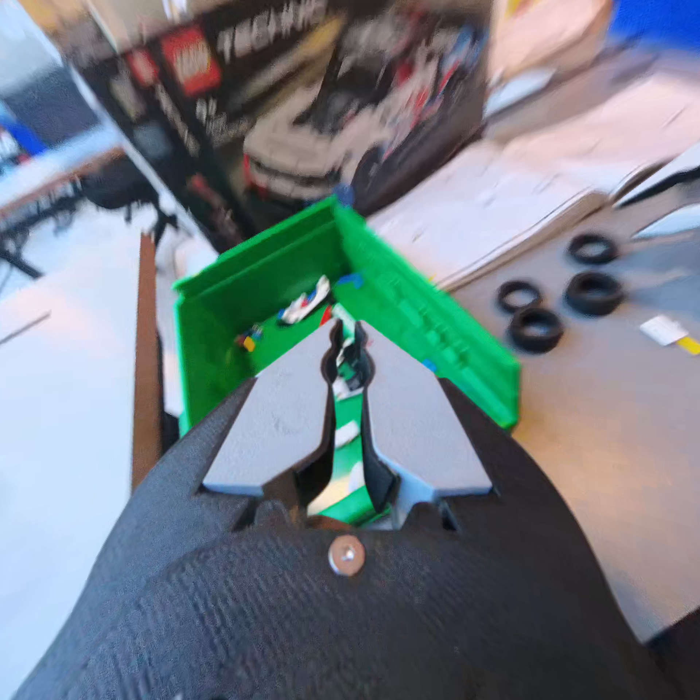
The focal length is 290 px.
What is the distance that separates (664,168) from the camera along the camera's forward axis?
0.789ft

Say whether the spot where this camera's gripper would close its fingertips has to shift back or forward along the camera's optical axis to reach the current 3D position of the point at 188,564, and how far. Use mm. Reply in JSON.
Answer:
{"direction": "back", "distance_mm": 104}

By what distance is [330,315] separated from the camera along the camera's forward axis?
1.212 feet

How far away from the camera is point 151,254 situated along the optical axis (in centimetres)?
51.8

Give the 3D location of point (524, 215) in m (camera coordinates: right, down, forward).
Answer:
(0.202, -0.156, 0.340)

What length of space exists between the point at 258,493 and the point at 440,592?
0.127 feet

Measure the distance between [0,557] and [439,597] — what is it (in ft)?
1.185

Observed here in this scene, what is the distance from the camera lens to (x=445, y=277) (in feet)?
1.115

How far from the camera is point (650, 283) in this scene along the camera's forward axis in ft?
0.919

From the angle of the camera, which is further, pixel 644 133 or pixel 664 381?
pixel 644 133

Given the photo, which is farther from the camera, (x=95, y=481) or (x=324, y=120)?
(x=324, y=120)

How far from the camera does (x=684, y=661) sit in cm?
16.1

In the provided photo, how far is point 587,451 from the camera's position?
0.726ft

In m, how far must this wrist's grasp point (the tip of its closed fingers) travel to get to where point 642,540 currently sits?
0.234

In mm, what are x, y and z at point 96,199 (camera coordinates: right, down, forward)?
(-1389, -822, 1609)

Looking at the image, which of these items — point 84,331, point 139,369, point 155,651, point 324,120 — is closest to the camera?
point 155,651

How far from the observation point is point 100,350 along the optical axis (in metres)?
0.352

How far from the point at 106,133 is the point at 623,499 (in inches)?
88.21

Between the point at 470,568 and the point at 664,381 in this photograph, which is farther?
the point at 664,381

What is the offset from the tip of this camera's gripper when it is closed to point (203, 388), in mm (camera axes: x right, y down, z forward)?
(-127, 48, 102)

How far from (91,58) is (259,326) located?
0.283 metres

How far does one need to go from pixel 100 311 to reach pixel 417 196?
1.576ft

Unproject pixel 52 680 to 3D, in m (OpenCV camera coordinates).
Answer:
(-0.041, 0.045, 0.040)

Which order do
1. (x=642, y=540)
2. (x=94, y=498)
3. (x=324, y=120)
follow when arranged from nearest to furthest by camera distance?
1. (x=642, y=540)
2. (x=94, y=498)
3. (x=324, y=120)

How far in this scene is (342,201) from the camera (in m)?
0.442

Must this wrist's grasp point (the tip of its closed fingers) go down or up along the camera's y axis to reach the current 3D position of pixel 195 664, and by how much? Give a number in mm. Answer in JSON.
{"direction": "down", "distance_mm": 57}

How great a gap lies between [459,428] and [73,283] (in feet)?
2.170
